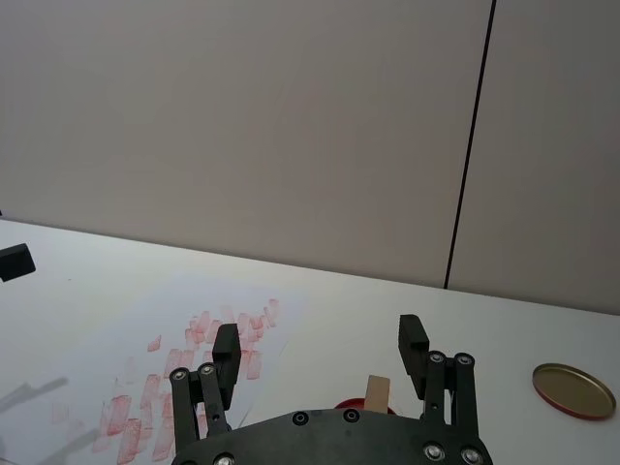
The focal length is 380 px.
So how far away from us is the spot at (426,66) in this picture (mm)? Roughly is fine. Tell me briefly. Around 435 mm.
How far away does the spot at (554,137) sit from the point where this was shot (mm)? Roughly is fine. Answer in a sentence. Its depth is about 422 mm.
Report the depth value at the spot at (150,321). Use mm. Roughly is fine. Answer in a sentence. I'd say 457 mm.
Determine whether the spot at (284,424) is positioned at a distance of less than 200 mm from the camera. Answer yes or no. yes
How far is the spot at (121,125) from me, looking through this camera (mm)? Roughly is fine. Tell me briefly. 590 mm, roughly.
